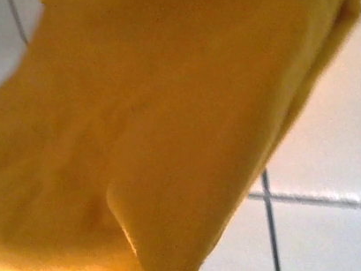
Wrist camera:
[INFO] the orange cloth located at (146, 115) distance from viewpoint: 191 millimeters
[INFO] Euclidean the orange cloth located at (146, 115)–the point at (6, 37): 202 millimeters
[INFO] depth of the point at (6, 37): 316 millimeters
[INFO] direct distance the point at (17, 193)–the point at (342, 11): 179 millimeters
[INFO] the point at (17, 193) distance to camera: 172 millimeters
[INFO] the point at (267, 74) z distance from camera: 154 millimeters
